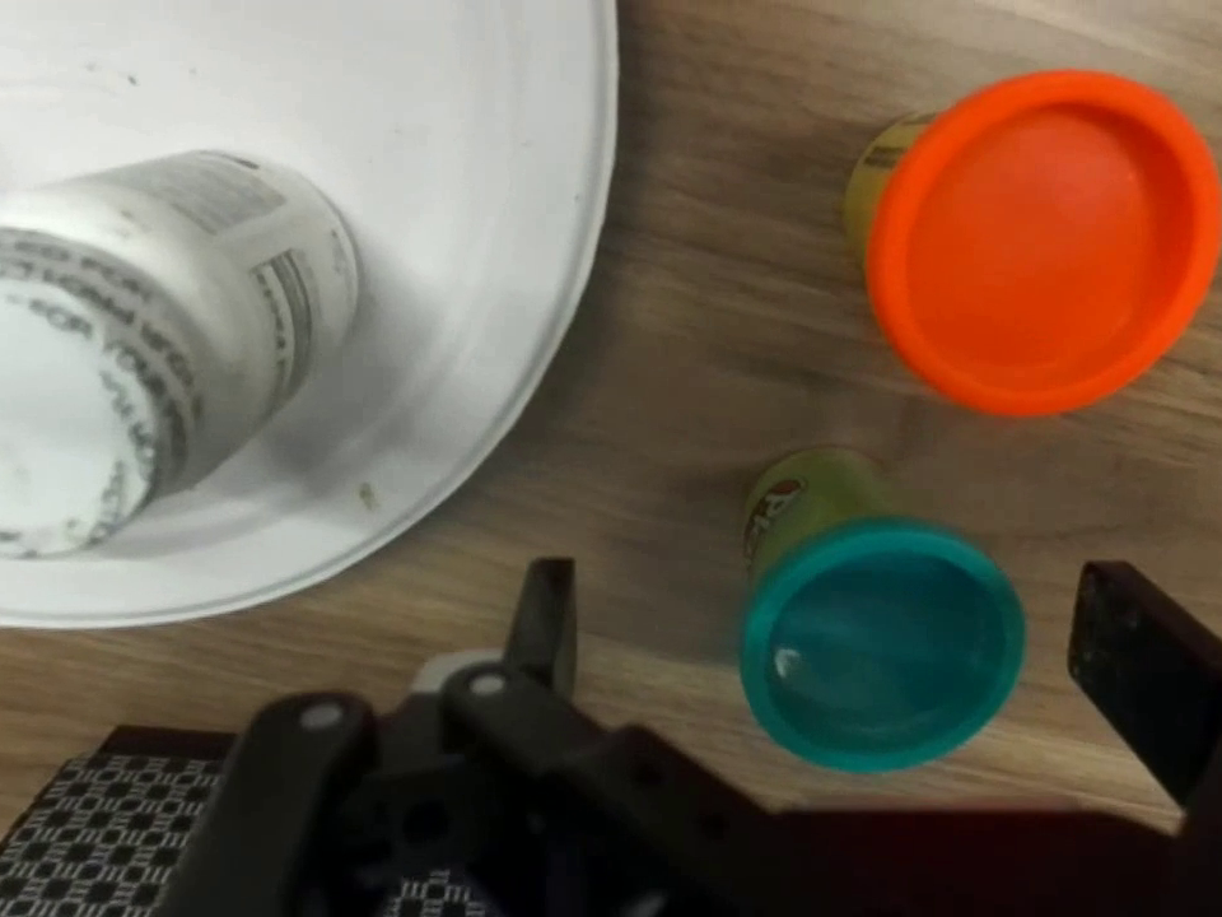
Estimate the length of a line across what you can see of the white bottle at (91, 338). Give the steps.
Actual size ≈ 4.3 cm
Edge pixels: (14, 195), (174, 490)
Apparent size = sqrt((174 - 14)^2 + (490 - 195)^2) = 336 px
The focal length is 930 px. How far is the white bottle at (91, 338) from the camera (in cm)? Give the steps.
Distance = focal length * actual size / apparent size = 930 * 4.3 / 336 = 11.9 cm
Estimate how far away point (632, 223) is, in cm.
18.9
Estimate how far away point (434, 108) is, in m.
0.175
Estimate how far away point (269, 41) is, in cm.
17.1
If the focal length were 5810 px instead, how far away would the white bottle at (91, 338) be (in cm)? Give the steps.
Distance = focal length * actual size / apparent size = 5810 * 4.3 / 336 = 74.4 cm
